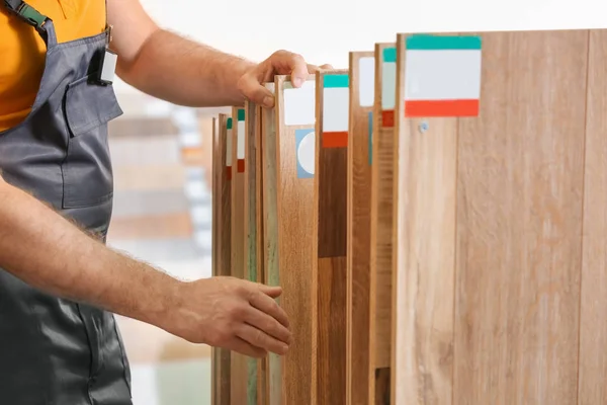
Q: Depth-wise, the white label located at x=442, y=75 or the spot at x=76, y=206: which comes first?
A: the white label located at x=442, y=75
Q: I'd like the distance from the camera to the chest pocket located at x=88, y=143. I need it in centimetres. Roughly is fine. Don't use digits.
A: two hundred thirty-five centimetres
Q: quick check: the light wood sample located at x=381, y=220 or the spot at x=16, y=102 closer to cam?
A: the light wood sample located at x=381, y=220
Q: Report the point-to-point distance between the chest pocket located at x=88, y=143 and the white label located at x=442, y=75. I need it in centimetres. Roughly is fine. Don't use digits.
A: eighty-nine centimetres
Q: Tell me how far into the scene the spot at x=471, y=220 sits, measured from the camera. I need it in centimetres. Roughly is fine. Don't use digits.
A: one hundred sixty-eight centimetres
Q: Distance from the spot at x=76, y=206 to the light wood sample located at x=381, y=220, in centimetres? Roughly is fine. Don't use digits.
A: eighty centimetres
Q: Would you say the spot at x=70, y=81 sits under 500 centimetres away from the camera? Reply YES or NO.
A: YES
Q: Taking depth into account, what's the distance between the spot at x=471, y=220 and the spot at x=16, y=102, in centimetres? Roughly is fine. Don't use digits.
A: ninety-two centimetres
